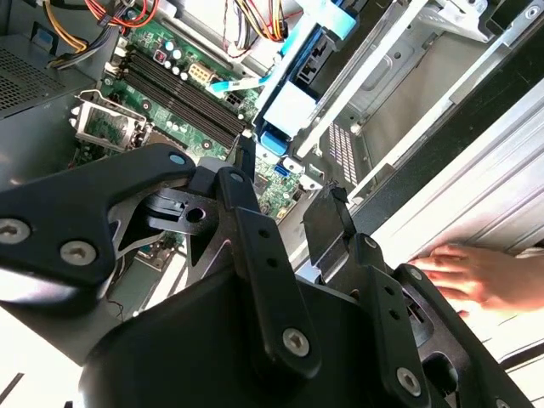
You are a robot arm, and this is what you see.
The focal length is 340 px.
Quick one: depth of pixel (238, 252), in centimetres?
Approx. 8.3 cm.
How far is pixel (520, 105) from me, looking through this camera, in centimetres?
Approx. 32.7 cm.
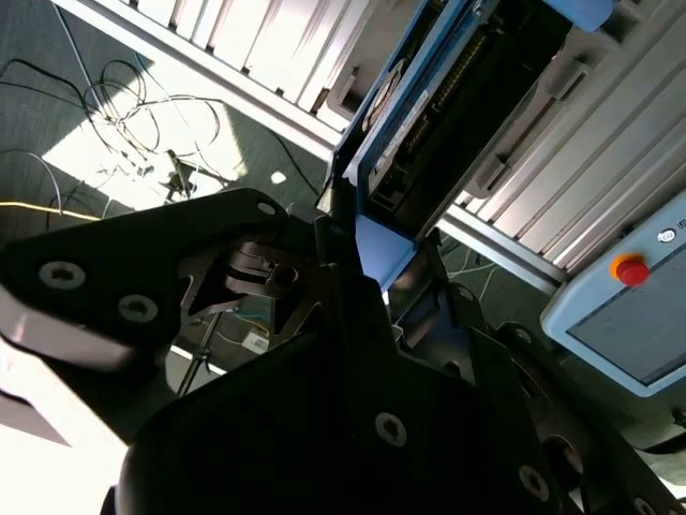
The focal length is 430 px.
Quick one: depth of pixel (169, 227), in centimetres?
Approx. 8.7 cm.
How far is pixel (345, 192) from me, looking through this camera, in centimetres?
Approx. 14.0 cm.
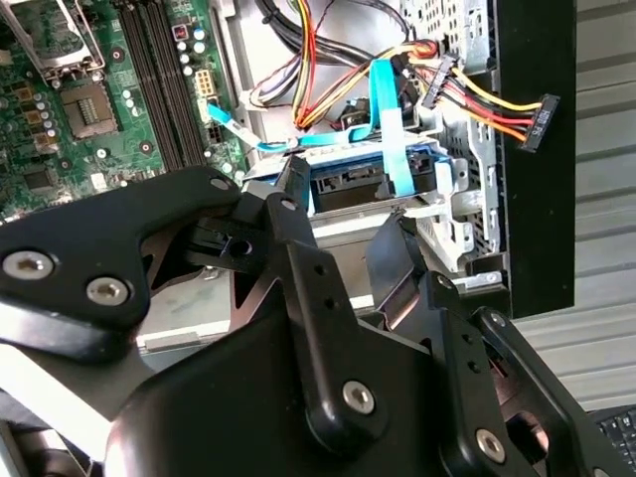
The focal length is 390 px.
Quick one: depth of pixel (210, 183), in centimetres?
Approx. 10.6 cm.
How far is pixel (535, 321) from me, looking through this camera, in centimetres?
Approx. 42.4 cm.
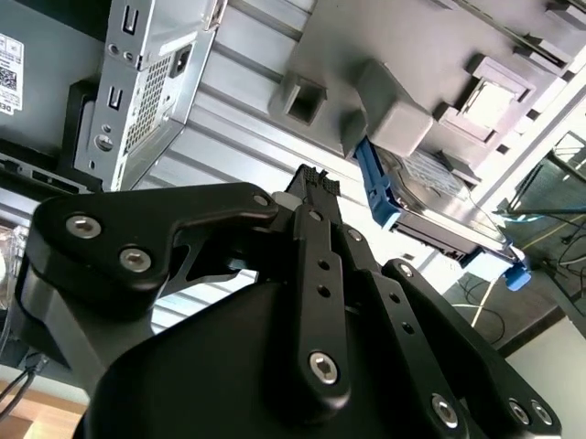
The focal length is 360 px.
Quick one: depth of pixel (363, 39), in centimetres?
Approx. 30.9 cm.
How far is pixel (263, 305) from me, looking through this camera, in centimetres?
Approx. 8.2 cm.
